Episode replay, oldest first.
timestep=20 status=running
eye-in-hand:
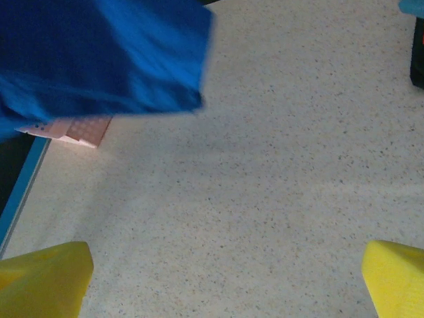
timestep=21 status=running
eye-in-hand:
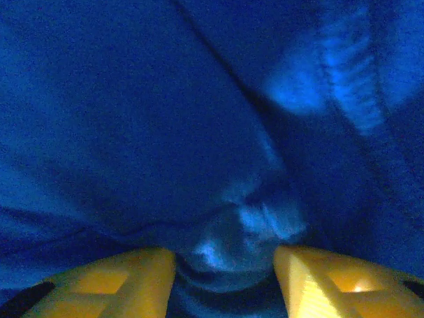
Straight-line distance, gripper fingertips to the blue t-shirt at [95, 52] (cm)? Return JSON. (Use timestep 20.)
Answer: {"result_cm": 16.5}
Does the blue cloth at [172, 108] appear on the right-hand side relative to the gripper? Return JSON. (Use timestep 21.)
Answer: {"result": false}
